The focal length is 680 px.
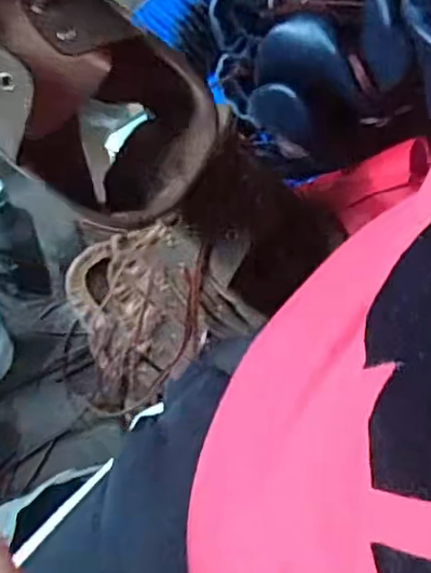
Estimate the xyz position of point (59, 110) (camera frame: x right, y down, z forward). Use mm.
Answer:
(-90, -103, 398)

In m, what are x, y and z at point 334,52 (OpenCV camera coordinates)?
(0.086, -0.169, 0.486)

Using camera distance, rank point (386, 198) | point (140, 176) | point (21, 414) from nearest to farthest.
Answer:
point (140, 176), point (386, 198), point (21, 414)

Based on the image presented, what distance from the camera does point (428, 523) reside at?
0.133 meters

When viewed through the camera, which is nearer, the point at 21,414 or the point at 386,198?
the point at 386,198

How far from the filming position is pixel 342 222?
1.859ft

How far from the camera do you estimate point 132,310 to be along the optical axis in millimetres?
678

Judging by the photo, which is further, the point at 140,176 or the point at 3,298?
the point at 3,298

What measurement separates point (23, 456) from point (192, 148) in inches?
19.43

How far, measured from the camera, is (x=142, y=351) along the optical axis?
27.87 inches

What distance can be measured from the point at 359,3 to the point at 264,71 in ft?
0.290

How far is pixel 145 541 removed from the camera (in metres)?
0.318

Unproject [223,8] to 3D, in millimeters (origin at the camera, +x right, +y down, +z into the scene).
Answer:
(6, -230, 559)

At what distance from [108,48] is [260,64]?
18.8cm

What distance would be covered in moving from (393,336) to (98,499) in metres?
0.234

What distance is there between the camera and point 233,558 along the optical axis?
0.777 ft

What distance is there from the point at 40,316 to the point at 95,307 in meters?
0.161

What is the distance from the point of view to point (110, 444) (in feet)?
2.657

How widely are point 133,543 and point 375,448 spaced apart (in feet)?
0.643

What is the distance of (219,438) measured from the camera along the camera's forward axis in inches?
11.22

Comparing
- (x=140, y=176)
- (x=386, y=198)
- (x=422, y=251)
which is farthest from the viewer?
(x=386, y=198)

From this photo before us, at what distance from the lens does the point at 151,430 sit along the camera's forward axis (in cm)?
36.3

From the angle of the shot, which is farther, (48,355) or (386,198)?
(48,355)
